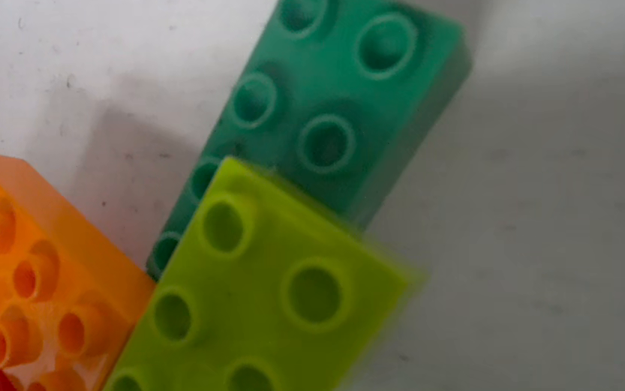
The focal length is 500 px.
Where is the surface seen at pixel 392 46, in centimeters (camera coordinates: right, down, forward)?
(1.1, -2.1, 9.1)

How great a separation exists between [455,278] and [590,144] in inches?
1.11

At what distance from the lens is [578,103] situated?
0.102 metres

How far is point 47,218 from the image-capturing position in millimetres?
99

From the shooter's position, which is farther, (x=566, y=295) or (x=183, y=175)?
(x=183, y=175)

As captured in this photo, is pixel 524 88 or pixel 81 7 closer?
pixel 524 88

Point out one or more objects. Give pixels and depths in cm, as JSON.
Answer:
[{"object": "lime brick", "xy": [234, 372], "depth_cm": 7.5}, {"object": "dark green brick", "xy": [335, 98], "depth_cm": 9.3}]

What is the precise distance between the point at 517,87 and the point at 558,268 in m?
0.030

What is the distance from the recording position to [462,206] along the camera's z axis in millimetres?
106

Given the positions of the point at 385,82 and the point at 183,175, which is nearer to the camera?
the point at 385,82

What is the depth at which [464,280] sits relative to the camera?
0.105m

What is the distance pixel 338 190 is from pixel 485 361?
0.041 m

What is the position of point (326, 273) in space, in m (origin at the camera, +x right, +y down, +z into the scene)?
(0.001, 0.010, 0.074)

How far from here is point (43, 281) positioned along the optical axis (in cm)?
8.9

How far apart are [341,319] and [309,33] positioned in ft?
0.152

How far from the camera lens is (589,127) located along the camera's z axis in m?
0.102

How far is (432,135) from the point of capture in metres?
0.109

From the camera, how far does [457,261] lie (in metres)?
0.106
